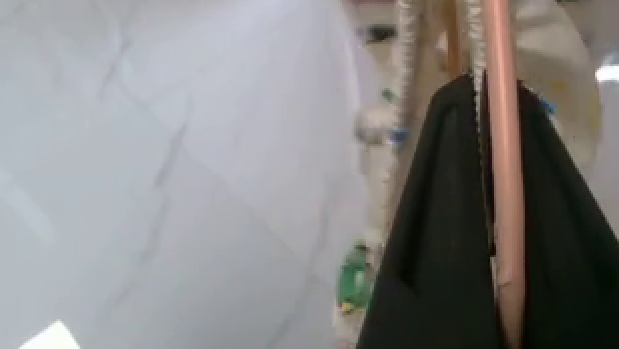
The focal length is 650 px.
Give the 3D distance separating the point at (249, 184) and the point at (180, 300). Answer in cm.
28.1 centimetres
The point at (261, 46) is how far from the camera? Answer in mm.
1709 millimetres
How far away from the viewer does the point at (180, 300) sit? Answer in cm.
131.2 centimetres
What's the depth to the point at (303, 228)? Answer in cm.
136.5 centimetres
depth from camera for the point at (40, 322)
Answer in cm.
132.3 centimetres
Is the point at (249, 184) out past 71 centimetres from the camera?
yes
